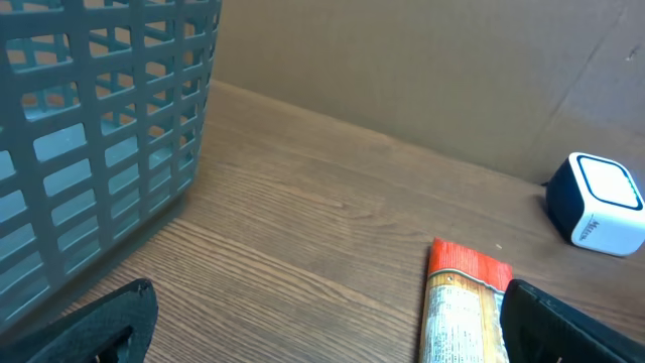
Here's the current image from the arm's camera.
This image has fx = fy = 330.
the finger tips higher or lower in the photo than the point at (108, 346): higher
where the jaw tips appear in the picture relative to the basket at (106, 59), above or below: below
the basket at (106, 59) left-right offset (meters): 0.115 left
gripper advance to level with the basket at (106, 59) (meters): 0.112
